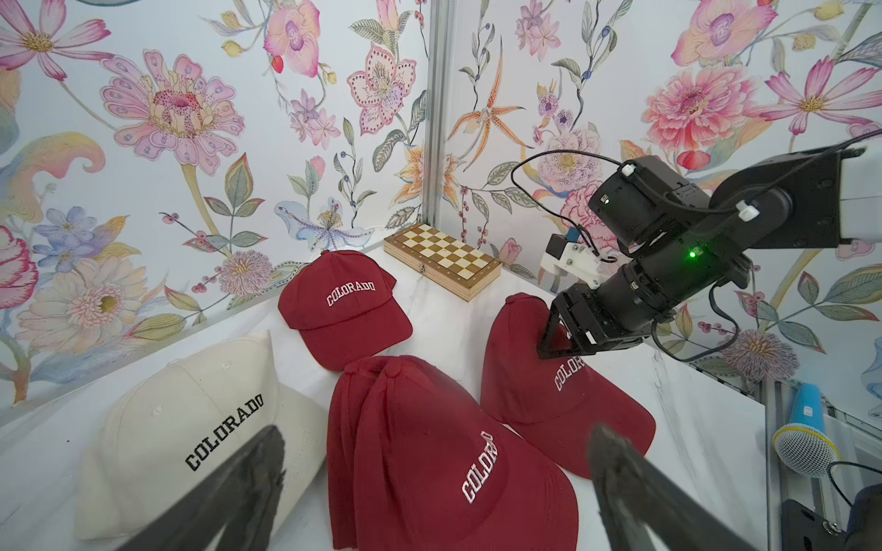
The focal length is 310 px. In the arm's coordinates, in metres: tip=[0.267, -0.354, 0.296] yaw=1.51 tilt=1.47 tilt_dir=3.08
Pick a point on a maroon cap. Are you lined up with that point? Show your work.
Maroon cap: at (552, 398)
Going straight down, the gripper lands: below the image
Offset right in the image ≈ 0.152 m
Offset up in the image ≈ 0.175 m
Image right, in the arm's axes = (cos(yaw), sin(yaw)) = (cos(1.51), sin(1.51)) = (0.061, 0.998)
Image up, in the arm's axes = (-sin(yaw), cos(yaw)) = (-0.998, 0.061)
Move = offset right × image right + offset up × image up = 0.152 × (0.061, 0.998) + 0.175 × (-0.998, 0.061) = (-0.165, 0.162) m
Goal = tip + move = (0.267, -0.354) + (-0.165, 0.162) = (0.102, -0.192) m
Length of the move = √((-0.165)² + 0.162²) = 0.231 m
Lined up (within 0.02 m)? 0.231 ≥ 0.02, so no
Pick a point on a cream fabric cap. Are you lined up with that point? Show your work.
Cream fabric cap: at (197, 410)
Going straight down, the gripper lands: below the image
Offset right in the image ≈ -0.222 m
Offset up in the image ≈ 0.132 m
Image right, in the arm's axes = (cos(yaw), sin(yaw)) = (cos(1.51), sin(1.51)) = (0.061, 0.998)
Image up, in the arm's axes = (-sin(yaw), cos(yaw)) = (-0.998, 0.061)
Move = offset right × image right + offset up × image up = -0.222 × (0.061, 0.998) + 0.132 × (-0.998, 0.061) = (-0.145, -0.214) m
Goal = tip + move = (0.267, -0.354) + (-0.145, -0.214) = (0.122, -0.568) m
Length of the move = √((-0.145)² + (-0.214)²) = 0.258 m
Lined up (within 0.02 m)? 0.258 ≥ 0.02, so no
